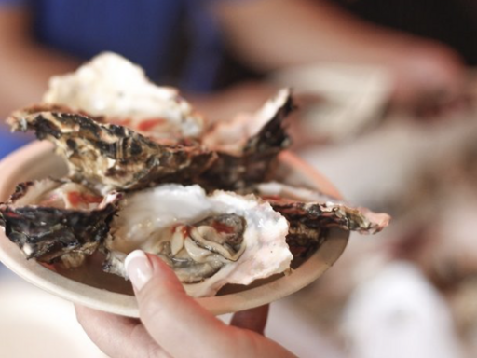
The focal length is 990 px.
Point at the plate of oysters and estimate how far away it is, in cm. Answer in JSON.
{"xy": [159, 195], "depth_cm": 47.6}
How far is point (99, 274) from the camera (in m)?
0.455
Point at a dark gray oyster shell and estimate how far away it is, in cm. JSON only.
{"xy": [113, 150], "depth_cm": 45.8}
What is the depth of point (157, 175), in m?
0.475
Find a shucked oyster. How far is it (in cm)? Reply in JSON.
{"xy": [117, 126], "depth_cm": 45.6}
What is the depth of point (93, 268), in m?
0.459
